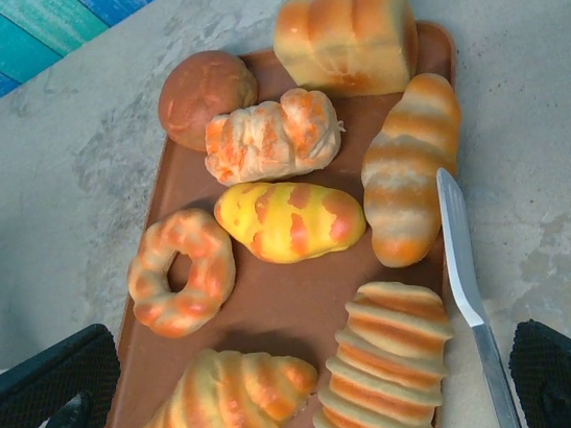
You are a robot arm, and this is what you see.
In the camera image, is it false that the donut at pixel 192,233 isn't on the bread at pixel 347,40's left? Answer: Yes
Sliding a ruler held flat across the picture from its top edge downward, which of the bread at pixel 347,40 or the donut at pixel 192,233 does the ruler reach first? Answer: The bread
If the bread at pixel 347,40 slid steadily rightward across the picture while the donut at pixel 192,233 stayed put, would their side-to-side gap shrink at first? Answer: No
